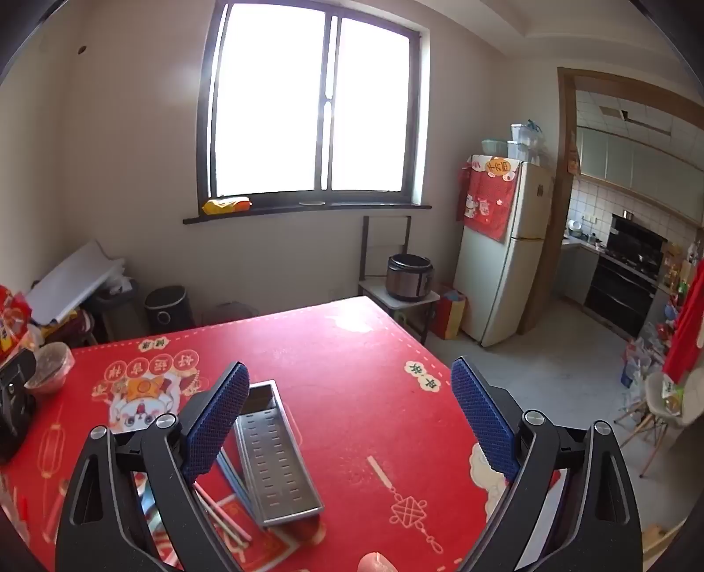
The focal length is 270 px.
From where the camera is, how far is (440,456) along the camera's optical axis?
0.400 m

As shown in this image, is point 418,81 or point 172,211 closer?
point 172,211

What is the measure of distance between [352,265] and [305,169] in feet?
2.181

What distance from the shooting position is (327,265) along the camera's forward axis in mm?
1640

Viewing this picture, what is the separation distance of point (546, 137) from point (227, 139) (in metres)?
2.154

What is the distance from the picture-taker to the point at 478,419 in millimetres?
87

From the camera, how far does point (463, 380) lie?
10.3 cm

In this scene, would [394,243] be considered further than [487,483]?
Yes

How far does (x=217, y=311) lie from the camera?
1371mm

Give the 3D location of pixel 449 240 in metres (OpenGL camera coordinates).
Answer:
(0.804, 0.413, -2.010)

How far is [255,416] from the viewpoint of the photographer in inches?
18.34

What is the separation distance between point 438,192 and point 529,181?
0.675m

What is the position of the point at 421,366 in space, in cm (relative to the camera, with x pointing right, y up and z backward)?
(18.0, -17.8, -62.3)

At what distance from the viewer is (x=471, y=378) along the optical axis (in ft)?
0.319

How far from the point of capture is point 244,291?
4.768 feet

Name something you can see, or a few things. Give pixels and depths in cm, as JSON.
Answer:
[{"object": "fridge", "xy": [506, 251], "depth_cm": 152.1}]

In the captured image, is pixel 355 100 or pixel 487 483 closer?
pixel 487 483

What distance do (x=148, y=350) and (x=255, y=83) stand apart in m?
1.391
